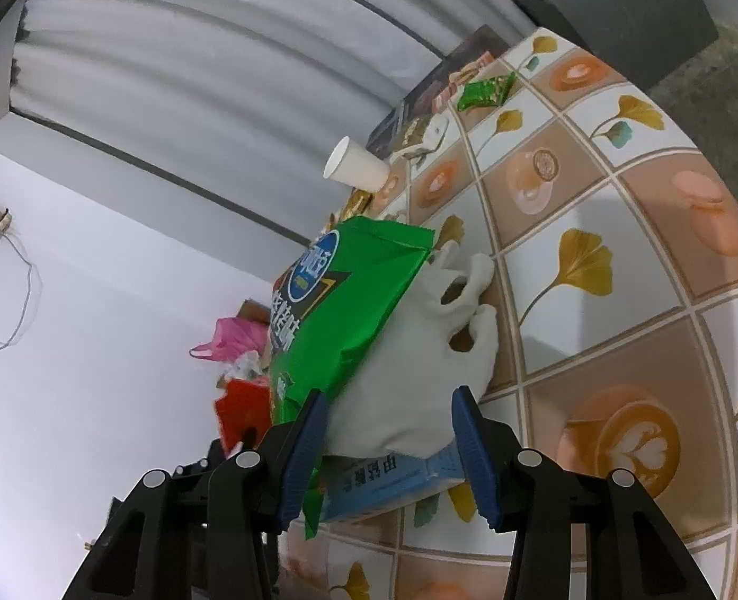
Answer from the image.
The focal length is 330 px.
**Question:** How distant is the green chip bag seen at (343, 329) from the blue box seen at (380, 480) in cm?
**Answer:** Around 9.5 cm, point to point.

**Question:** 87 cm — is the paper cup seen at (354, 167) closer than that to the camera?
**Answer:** yes

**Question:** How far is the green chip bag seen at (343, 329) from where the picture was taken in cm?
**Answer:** It's roughly 16.8 cm from the lens.

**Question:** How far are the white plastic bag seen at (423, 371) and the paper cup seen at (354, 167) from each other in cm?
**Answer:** Looks like 36.8 cm.

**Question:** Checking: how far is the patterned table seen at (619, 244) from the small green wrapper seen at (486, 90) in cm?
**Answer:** Roughly 25.4 cm in a straight line.

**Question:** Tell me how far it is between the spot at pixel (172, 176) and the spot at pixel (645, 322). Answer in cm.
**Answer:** I get 159.9 cm.

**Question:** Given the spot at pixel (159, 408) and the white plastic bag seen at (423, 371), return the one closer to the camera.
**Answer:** Pretty sure it's the white plastic bag seen at (423, 371).

